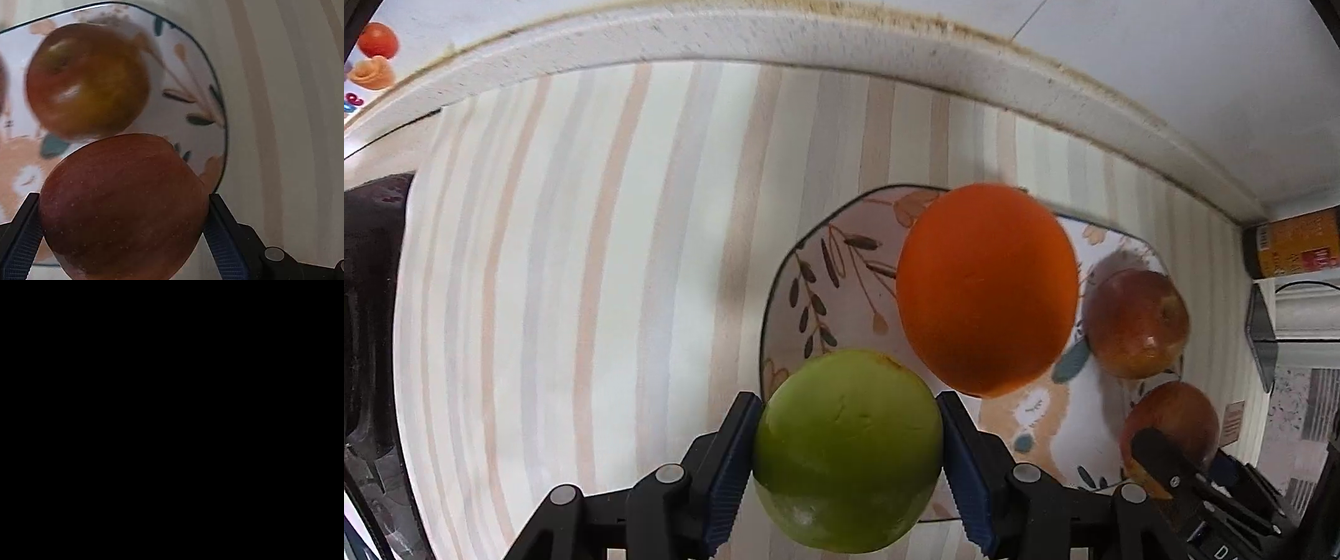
* **camera depth of the red apple at (123, 216):** 89 mm
* **measured distance the red apple at (123, 216) to the surface at (49, 135):** 109 mm
* **the surface at (135, 175) camera depth:** 94 mm
* **the surface at (49, 135) z-depth:** 172 mm
* **distance camera to the surface at (123, 165):** 95 mm
* **sensor-to-surface at (213, 129) distance:** 152 mm
* **distant one of the surface at (106, 153), the surface at (75, 36):** the surface at (75, 36)
* **distance camera to the surface at (75, 95):** 120 mm
